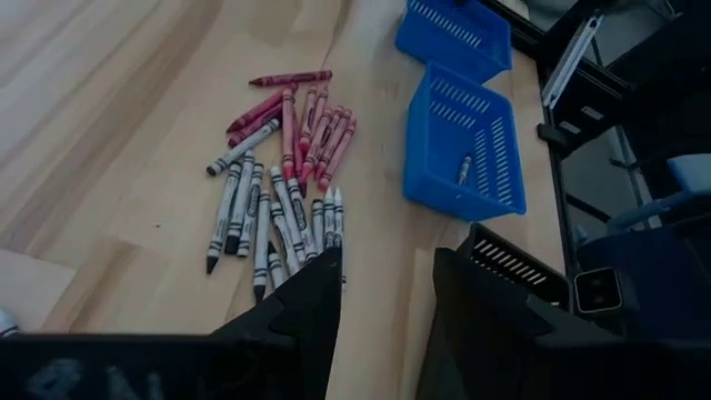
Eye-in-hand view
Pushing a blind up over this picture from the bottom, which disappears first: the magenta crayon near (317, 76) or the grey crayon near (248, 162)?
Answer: the grey crayon
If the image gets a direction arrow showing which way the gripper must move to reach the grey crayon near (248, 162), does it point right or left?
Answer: left
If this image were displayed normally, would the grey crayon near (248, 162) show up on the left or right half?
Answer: left
